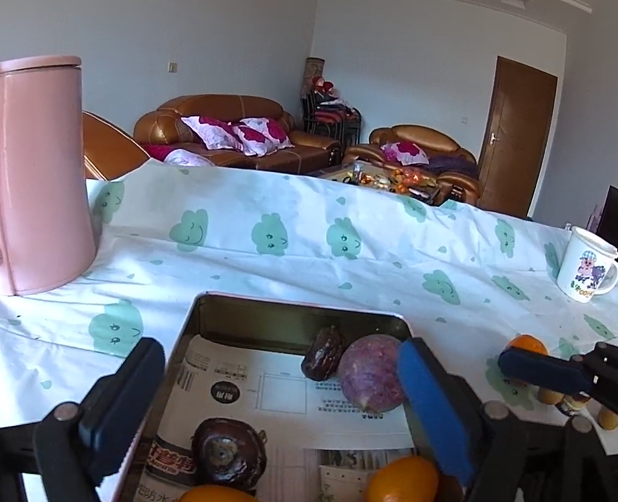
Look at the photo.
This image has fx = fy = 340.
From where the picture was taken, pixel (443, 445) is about 7.7 centimeters away.
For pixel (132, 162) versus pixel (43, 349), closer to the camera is pixel (43, 349).
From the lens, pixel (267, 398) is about 20.1 centimeters away.
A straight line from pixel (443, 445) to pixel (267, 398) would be 14.5 centimeters long.
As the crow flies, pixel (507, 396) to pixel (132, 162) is 121.0 centimeters.
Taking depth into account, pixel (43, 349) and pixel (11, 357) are 2.7 centimeters apart.
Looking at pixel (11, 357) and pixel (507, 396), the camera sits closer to pixel (11, 357).
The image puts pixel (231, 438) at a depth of 14.1 centimeters.
